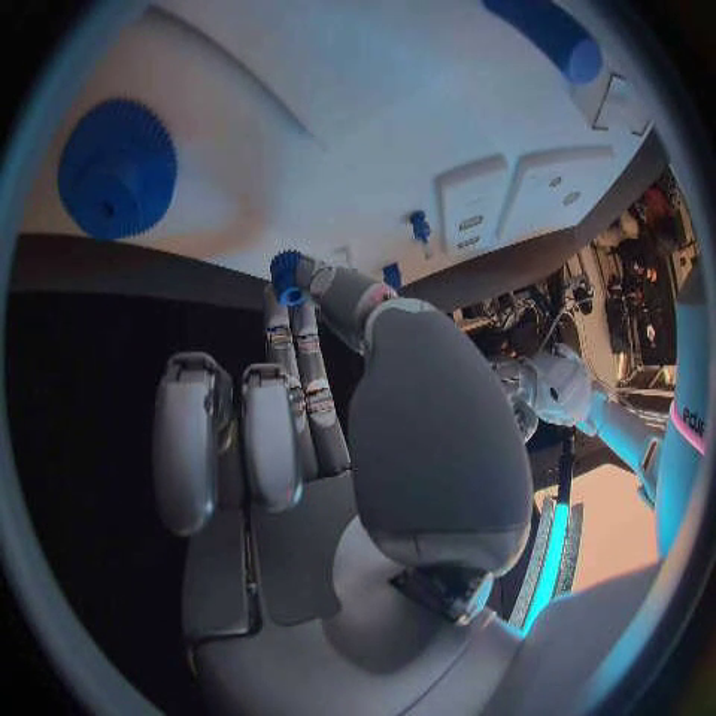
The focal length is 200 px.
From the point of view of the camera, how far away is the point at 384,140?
7.6 centimetres

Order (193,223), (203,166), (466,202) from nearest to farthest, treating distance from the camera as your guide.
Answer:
(203,166) → (193,223) → (466,202)

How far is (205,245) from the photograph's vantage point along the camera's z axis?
0.11 meters

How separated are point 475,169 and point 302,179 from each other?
0.11 meters

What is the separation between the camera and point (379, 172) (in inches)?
3.80

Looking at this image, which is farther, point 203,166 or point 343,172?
point 343,172

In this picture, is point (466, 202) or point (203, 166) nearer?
point (203, 166)

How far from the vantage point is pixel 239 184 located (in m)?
0.08

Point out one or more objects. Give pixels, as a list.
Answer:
- blue gear (120, 167)

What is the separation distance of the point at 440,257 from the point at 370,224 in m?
0.12

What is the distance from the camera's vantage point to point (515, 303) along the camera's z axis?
991mm

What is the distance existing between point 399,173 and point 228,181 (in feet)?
0.31

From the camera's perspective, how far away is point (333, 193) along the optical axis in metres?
0.11

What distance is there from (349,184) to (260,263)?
0.296 feet

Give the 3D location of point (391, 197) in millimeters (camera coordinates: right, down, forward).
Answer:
(27, -87, 119)

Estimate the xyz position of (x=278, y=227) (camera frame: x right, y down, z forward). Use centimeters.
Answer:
(-5.0, -7.1, 12.0)

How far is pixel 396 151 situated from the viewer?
83 millimetres

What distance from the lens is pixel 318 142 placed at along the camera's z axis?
7.2 centimetres
